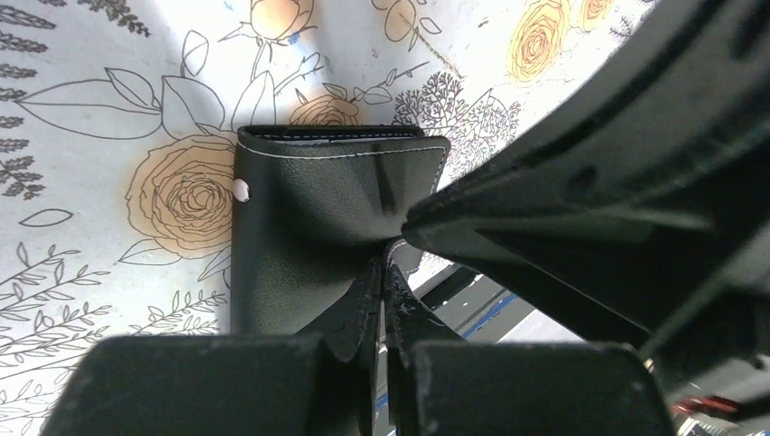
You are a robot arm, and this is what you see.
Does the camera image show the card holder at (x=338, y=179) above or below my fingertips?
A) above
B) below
A)
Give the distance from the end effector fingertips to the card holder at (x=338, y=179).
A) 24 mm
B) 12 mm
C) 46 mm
C)
